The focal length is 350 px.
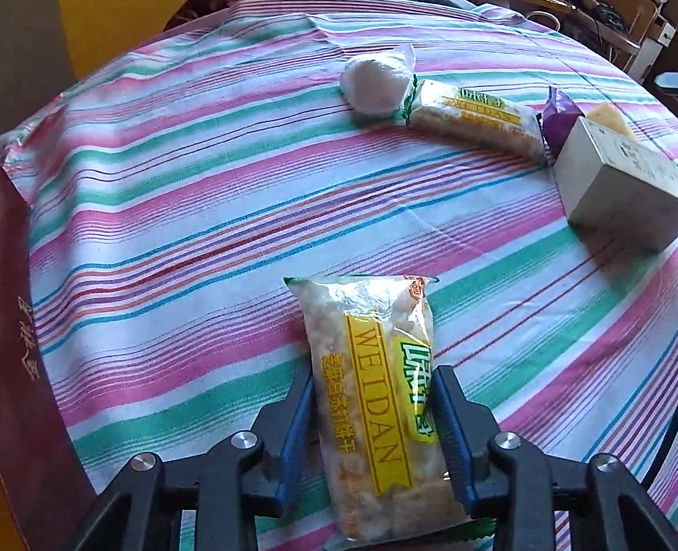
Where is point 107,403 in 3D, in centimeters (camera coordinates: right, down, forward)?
(-9.7, 5.1, 11.1)

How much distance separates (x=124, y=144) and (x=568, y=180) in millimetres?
300

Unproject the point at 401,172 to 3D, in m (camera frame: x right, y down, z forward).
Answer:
(0.036, -0.060, 0.192)

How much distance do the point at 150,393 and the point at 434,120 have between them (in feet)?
0.727

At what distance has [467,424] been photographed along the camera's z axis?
0.259 feet

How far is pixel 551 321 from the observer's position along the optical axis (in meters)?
0.143

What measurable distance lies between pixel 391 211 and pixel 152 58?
1.002 feet

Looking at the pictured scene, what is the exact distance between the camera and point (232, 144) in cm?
20.0

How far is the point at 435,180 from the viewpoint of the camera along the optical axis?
0.190m

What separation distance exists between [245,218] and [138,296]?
66mm

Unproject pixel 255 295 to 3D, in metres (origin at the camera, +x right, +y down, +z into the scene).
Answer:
(-0.036, 0.009, 0.146)

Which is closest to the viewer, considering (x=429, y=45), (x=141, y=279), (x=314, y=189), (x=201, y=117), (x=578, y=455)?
(x=578, y=455)

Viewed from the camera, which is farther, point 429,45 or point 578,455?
point 429,45

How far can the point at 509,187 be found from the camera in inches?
7.53

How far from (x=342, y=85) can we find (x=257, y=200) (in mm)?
119

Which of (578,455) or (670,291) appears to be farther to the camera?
(670,291)

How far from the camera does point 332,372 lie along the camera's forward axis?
4.15 inches

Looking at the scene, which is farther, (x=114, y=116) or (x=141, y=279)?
(x=114, y=116)

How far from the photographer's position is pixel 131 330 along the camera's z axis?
0.133 metres

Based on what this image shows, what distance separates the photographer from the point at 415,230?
16.8cm

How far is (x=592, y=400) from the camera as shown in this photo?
119mm

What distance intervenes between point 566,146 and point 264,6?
1.198 ft

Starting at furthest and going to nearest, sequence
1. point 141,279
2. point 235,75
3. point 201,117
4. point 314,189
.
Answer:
point 235,75 → point 201,117 → point 314,189 → point 141,279
